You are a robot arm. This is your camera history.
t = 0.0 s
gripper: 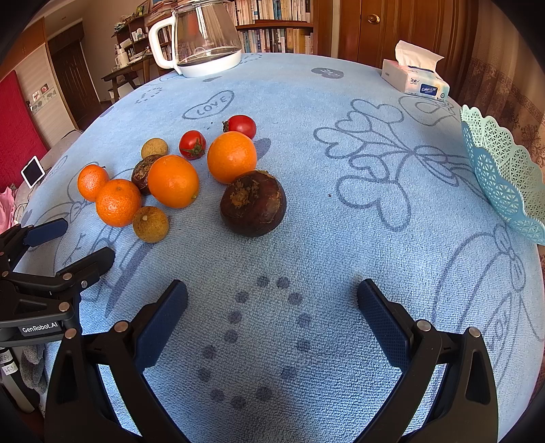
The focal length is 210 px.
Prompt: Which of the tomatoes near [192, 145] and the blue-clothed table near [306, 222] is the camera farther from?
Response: The tomatoes

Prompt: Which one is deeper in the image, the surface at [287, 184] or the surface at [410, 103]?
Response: The surface at [410, 103]

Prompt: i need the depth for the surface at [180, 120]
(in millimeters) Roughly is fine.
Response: Roughly 228 millimeters

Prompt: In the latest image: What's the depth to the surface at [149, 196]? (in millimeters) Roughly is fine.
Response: Roughly 158 millimeters

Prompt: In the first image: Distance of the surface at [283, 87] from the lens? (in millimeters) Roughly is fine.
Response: Roughly 261 millimeters

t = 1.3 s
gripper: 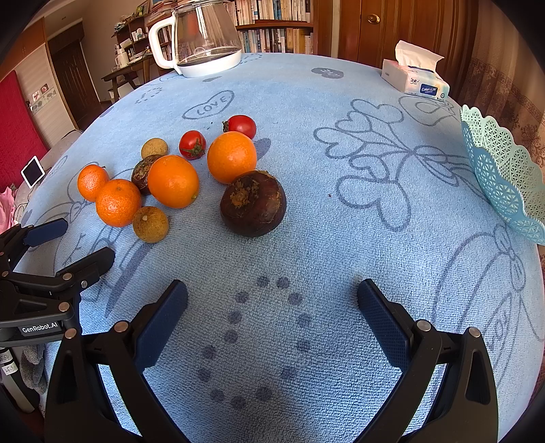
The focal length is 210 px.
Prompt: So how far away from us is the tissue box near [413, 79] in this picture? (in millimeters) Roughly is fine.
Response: Roughly 245 millimeters

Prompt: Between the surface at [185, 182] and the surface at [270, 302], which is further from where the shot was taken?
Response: The surface at [185, 182]

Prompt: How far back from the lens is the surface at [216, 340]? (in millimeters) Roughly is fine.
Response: Roughly 93 millimeters

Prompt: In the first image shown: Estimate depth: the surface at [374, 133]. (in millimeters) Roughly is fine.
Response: Roughly 190 millimeters

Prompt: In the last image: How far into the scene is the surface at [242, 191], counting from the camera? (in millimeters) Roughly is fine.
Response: Roughly 123 millimeters

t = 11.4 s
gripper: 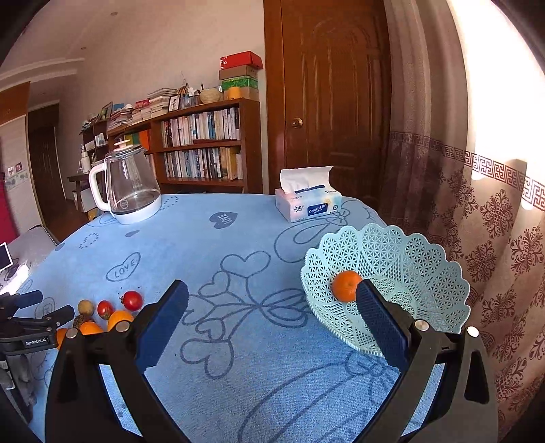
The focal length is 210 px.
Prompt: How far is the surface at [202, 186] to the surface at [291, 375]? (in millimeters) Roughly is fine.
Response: Roughly 1493 millimeters

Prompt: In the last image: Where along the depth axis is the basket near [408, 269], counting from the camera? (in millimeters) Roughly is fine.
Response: Roughly 258 millimeters

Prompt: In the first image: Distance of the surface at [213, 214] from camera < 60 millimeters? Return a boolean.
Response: False

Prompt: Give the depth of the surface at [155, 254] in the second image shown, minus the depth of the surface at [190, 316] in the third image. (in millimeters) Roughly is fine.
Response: -105 millimeters

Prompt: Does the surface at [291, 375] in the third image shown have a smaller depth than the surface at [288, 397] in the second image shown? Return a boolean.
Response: False

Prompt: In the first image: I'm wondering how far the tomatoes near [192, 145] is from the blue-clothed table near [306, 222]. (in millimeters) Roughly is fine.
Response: Roughly 118 millimeters

